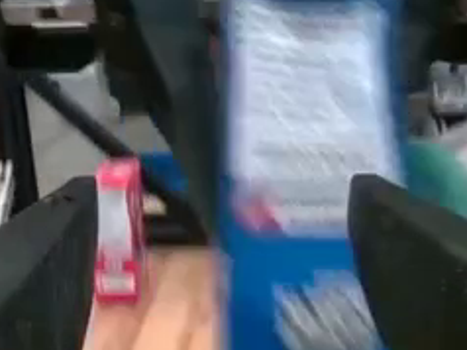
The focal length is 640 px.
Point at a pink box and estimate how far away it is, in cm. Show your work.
Position in the image: (120, 189)
Opposite edges: (119, 160), (119, 301)
Size in the image = 301 - 160 = 141 px
Real size ~ 14.0 cm
Depth = focal length * real size / size in the image = 640 * 14.0 / 141 = 63.5 cm
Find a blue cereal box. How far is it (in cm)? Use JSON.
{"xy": [311, 89], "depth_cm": 14.2}
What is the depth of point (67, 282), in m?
0.084
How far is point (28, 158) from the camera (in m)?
0.756
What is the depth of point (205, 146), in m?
0.154
